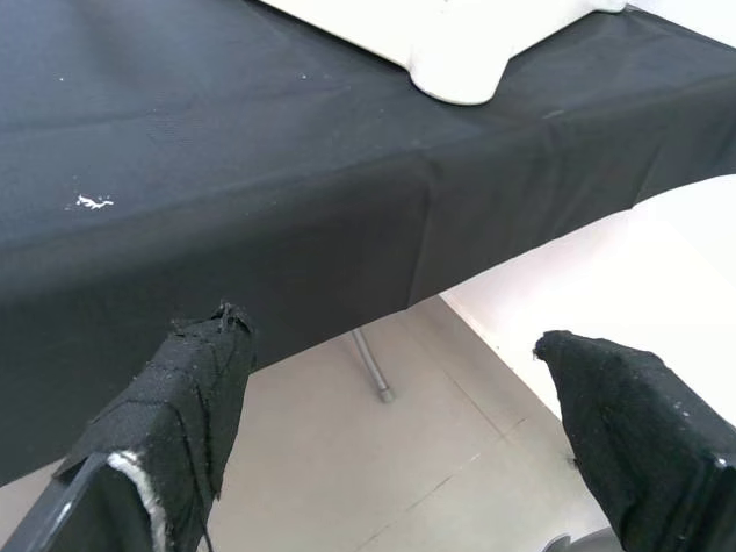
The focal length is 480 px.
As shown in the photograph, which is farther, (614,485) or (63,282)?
(63,282)

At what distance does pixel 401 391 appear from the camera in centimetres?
103.2

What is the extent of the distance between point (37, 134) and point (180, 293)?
0.106 meters

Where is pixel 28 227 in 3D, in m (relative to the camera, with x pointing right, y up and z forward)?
(-0.137, 0.020, 0.193)

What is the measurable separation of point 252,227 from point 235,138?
0.193 ft

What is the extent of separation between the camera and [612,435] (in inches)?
3.15

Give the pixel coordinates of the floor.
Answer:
(381,486)

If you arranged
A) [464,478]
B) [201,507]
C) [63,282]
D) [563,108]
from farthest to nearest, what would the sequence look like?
[464,478] → [563,108] → [63,282] → [201,507]

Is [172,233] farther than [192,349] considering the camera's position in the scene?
Yes

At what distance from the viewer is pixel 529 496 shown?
3.038 feet

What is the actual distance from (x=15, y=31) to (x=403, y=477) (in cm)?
86.6

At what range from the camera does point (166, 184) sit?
0.729ft

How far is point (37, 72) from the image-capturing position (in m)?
0.266

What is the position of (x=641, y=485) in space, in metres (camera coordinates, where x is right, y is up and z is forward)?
(0.043, -0.033, 0.074)

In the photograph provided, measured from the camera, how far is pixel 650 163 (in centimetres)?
43.5

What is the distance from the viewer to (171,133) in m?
0.248

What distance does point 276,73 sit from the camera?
305 mm

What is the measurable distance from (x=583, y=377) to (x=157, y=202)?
19.1 centimetres
